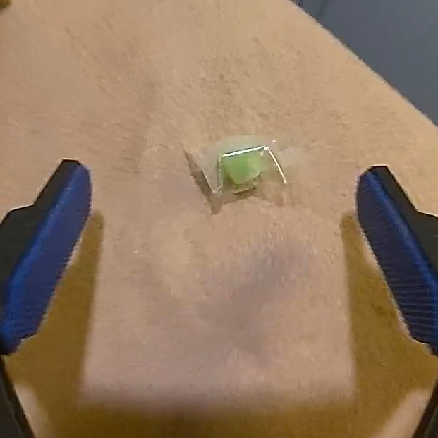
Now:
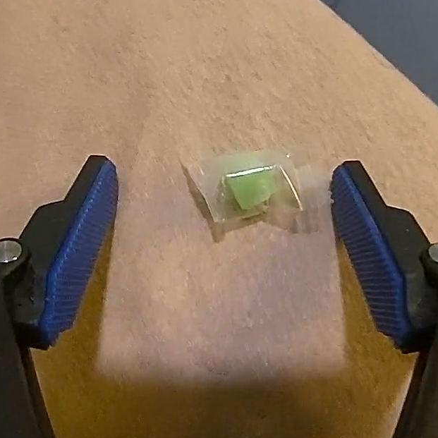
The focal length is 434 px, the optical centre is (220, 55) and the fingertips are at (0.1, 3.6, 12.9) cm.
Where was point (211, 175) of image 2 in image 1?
[209, 157]
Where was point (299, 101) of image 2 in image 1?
[284, 96]
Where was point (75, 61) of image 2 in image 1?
[88, 65]
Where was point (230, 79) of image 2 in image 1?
[223, 78]
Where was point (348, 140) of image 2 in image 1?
[327, 129]
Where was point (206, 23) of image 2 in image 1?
[202, 31]
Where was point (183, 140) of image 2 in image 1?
[185, 130]
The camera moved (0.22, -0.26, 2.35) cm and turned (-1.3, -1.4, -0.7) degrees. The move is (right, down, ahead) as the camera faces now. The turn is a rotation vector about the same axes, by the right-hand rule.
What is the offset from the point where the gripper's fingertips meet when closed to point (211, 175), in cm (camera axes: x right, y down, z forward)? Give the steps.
Same point in image 1: (209, 157)
Lens distortion: small
With the camera's turn undone = (209, 157) rotated by (1.3, 1.4, 0.7) degrees = (218, 147)
Parallax in y = 147 - 175 = -28 px
Pixels from centre = 147 - 55 = 92 px
Depth = (focal length * move down - pixels from centre * move ahead) / parallax = (434 * (-0.26) - 92 * 2.35) / (-28) = (-112.84 - 216.2) / (-28) = -329.04 / (-28) = 11.8 cm
Right of the camera = (x - centre x) * depth / focal length = (211 - 220) * 11.8 / 434 = -0.2 cm
Down from the camera = (y - centre y) * depth / focal length = (175 - 55) * 11.8 / 434 = 3.3 cm
Offset = (right, down, depth) - fingertips = (-0.2, 3.3, 11.8) - (0.1, 3.6, 12.9) = (-0.3, -0.3, -1.1) cm
Is that point where the fingertips would close? yes
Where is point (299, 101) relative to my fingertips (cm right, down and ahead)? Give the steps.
Same point in image 1: (284, 96)
Lens distortion: small
With the camera's turn undone = (284, 96) rotated by (1.3, 1.4, 0.7) degrees = (294, 87)
Parallax in y = 87 - 101 = -14 px
Pixels from centre = 87 - 55 = 32 px
Depth = (focal length * move down - pixels from centre * move ahead) / parallax = (434 * (-0.26) - 32 * 2.35) / (-14) = (-112.84 - 75.2) / (-14) = -188.04 / (-14) = 13.4 cm
Right of the camera = (x - centre x) * depth / focal length = (299 - 220) * 13.4 / 434 = 2.4 cm
Down from the camera = (y - centre y) * depth / focal length = (101 - 55) * 13.4 / 434 = 1.4 cm
Offset = (right, down, depth) - fingertips = (2.4, 1.4, 13.4) - (0.1, 3.6, 12.9) = (2.3, -2.2, 0.5) cm
Is that point where the fingertips would close? no
